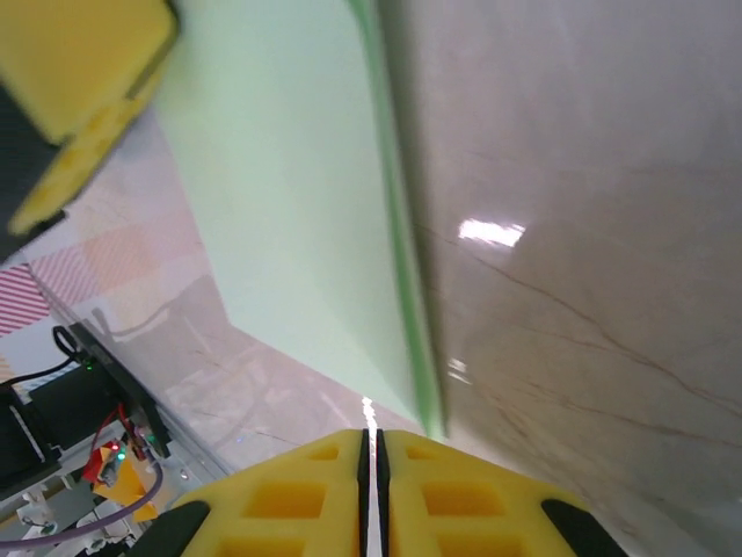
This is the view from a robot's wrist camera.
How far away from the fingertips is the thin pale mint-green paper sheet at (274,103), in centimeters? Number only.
7.4
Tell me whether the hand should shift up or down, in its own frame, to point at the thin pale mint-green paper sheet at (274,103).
up
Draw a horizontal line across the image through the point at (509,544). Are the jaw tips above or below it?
above
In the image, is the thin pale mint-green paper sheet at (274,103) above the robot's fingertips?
yes
